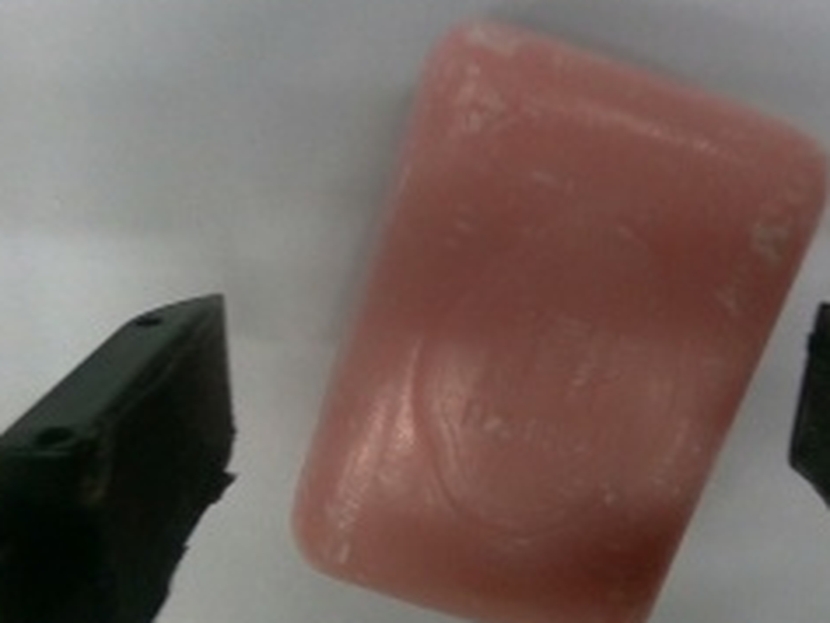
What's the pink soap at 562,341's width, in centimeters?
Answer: To fit around the pink soap at 562,341, the fingers should spread 5.0 centimeters.
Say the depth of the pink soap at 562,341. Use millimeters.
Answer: From where the picture was taken, the pink soap at 562,341 is about 94 millimeters away.
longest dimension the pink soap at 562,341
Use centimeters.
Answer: End to end, the pink soap at 562,341 spans about 7.5 centimeters.
